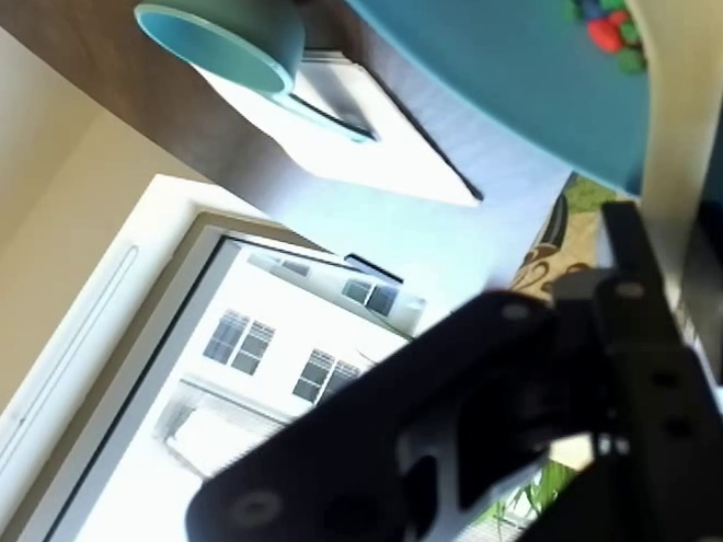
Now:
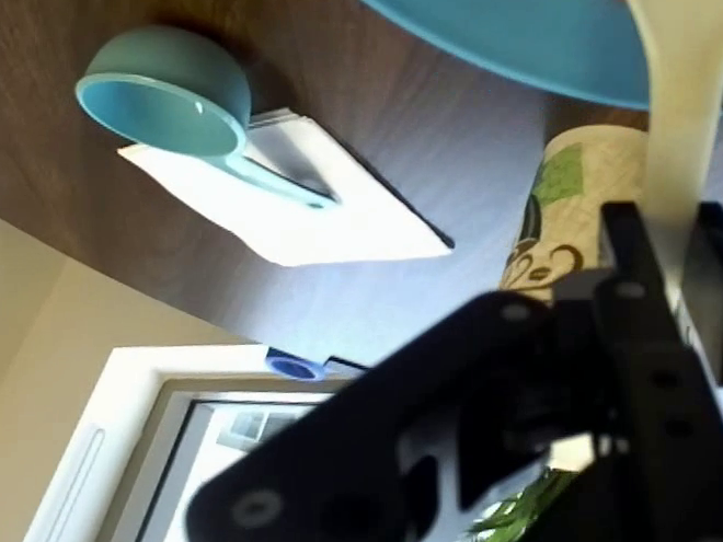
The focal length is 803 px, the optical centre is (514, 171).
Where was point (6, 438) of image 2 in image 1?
[48, 238]
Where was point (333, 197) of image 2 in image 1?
[373, 135]
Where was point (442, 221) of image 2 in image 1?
[474, 177]
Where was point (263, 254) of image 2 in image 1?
[299, 163]
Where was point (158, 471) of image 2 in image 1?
[182, 294]
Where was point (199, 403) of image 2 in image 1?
[228, 239]
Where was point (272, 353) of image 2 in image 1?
hidden
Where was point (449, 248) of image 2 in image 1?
[478, 200]
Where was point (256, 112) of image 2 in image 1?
[310, 48]
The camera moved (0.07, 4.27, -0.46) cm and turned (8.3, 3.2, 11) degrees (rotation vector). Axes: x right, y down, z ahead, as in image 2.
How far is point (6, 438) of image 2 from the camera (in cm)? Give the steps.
Same point in image 1: (48, 238)
Lens distortion: small
Without the rotation = (48, 238) rotated by (-8.3, -3.2, -11) degrees = (5, 461)
Shift in y = 461 - 438 = 23 px
Pixels from centre = 461 - 171 = 290 px
Depth = (focal length · move down - pixels from centre · move ahead) / shift = (803 · 4.27 - 290 · (-0.46)) / 23 = (3428.81 - (-133.4)) / 23 = 3562.21 / 23 = 154.9 cm
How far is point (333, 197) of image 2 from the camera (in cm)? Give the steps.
Same point in image 1: (373, 135)
Lens distortion: small
Without the rotation = (373, 135) rotated by (-8.3, -3.2, -11) degrees = (332, 284)
Shift in y = 284 - 197 = 87 px
Pixels from centre = 284 - 171 = 113 px
Depth = (focal length · move down - pixels from centre · move ahead) / shift = (803 · 4.27 - 113 · (-0.46)) / 87 = (3428.81 - (-51.98)) / 87 = 3480.79 / 87 = 40.0 cm
